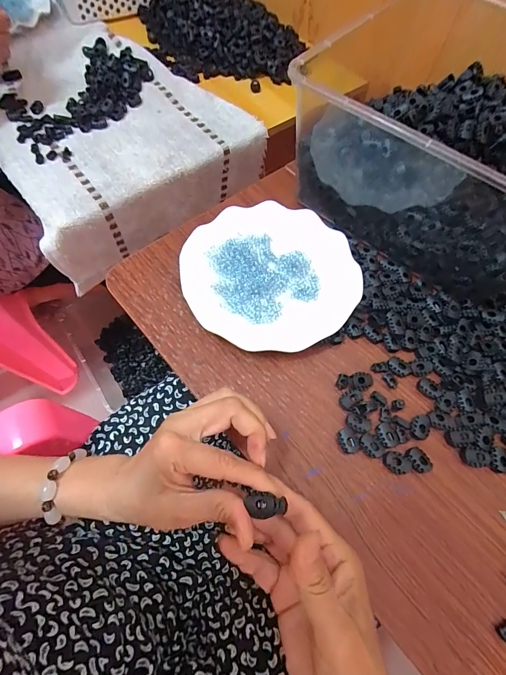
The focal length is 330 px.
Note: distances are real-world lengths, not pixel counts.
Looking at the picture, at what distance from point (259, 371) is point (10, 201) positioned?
0.54 m

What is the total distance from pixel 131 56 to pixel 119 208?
0.29 metres

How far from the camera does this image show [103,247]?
47.5 cm

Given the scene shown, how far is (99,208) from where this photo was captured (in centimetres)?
44.4

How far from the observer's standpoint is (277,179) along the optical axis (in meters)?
0.46

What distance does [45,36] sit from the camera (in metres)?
0.60

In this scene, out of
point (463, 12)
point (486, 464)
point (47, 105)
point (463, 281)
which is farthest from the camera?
point (47, 105)

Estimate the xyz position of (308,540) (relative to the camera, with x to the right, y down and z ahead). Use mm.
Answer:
(32, 118, 193)

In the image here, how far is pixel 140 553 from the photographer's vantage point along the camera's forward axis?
1.166ft

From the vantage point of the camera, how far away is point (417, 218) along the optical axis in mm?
393

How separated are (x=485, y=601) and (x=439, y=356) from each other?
0.20 m

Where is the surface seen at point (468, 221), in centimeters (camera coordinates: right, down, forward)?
(25.0, -13.5, 38.5)

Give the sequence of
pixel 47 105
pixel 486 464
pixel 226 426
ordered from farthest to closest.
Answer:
1. pixel 47 105
2. pixel 486 464
3. pixel 226 426

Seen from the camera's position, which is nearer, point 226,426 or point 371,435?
point 226,426

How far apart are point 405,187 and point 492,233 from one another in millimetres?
107

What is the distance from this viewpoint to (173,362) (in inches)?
13.05

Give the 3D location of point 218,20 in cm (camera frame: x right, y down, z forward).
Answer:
(-6.0, -55.4, 58.1)

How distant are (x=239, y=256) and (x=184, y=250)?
6.0 centimetres

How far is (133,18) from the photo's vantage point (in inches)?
25.98

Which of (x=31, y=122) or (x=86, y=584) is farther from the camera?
(x=31, y=122)

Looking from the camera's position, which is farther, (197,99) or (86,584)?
(197,99)

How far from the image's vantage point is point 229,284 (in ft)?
1.17

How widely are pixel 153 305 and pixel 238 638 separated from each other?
349mm
